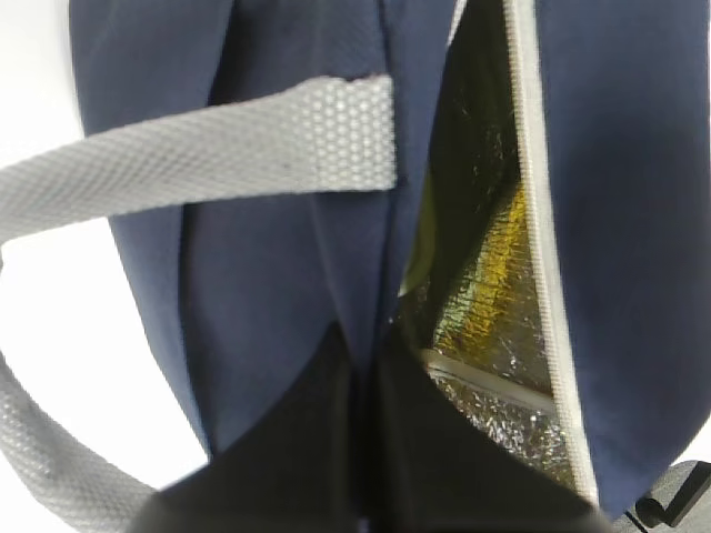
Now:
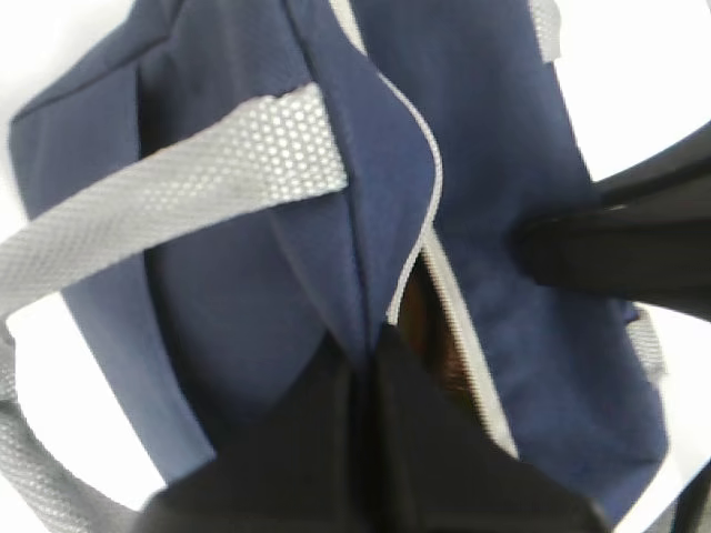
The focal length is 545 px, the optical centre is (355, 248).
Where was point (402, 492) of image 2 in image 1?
on the gripper
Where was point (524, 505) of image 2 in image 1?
on the gripper
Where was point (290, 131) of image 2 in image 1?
moved
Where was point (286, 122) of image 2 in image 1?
moved
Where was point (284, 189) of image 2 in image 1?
moved
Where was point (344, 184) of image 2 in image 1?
moved
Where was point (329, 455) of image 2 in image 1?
on the gripper
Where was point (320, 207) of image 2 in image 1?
moved
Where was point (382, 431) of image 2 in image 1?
on the gripper
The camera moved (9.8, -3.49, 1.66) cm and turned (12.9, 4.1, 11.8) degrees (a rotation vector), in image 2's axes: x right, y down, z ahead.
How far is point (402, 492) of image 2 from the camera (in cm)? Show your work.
Match in image 1: it moves with the camera, so can't triangulate
Depth by eye ≈ 6.2 cm
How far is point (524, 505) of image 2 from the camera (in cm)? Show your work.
Match in image 1: it moves with the camera, so can't triangulate
Depth by eye ≈ 5.7 cm
